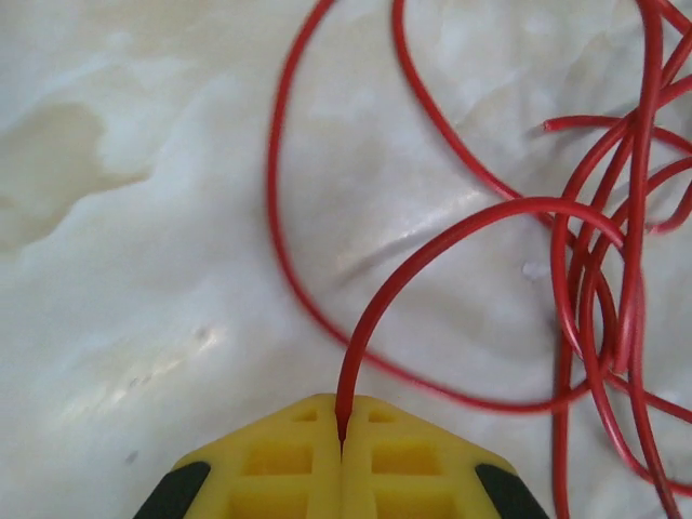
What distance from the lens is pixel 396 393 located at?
0.360 ft

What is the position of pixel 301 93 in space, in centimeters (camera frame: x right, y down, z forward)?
(-1.0, -4.4, 11.0)

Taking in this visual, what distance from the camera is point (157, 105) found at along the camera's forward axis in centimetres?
10.4

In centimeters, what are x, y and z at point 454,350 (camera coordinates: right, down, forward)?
(3.1, 2.3, 11.3)

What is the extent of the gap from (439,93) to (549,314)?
0.223 feet

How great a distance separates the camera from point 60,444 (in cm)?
9.7

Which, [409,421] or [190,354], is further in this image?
[190,354]

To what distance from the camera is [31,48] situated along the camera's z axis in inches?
3.96

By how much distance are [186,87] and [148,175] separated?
0.024 m

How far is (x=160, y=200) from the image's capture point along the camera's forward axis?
103 mm

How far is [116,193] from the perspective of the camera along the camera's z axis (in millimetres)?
102

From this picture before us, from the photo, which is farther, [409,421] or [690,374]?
[690,374]

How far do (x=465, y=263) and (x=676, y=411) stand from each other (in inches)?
2.93

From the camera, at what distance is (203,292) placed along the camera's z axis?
10.4 centimetres

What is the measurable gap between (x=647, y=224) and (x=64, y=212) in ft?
0.516

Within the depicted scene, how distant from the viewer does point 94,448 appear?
0.098 meters

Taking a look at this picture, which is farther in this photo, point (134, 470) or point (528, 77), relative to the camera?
point (528, 77)

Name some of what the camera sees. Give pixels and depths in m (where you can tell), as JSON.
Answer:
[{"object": "red cable", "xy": [487, 216]}, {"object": "pale bench", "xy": [130, 216], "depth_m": 0.102}]
